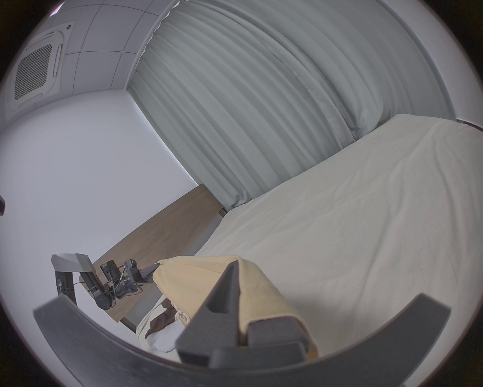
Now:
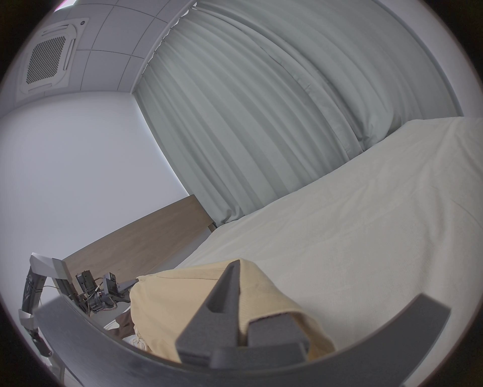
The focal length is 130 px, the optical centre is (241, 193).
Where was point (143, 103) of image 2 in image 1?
[140, 99]
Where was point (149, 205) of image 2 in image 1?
[163, 198]
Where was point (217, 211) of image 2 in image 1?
[226, 197]
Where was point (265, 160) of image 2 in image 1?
[269, 149]
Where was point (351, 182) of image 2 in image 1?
[343, 170]
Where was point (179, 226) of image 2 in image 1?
[195, 214]
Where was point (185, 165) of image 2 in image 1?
[192, 157]
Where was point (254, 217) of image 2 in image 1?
[263, 200]
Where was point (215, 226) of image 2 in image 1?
[225, 211]
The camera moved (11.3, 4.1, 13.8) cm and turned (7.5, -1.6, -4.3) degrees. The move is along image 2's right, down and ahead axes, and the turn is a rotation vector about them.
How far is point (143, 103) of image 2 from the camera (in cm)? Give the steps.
Match in image 1: (140, 99)
Lens distortion: too large to triangulate
Estimated depth ≈ 133.0 cm
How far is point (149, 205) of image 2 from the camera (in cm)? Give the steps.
Match in image 1: (163, 198)
Lens distortion: too large to triangulate
Estimated depth ≈ 108.8 cm
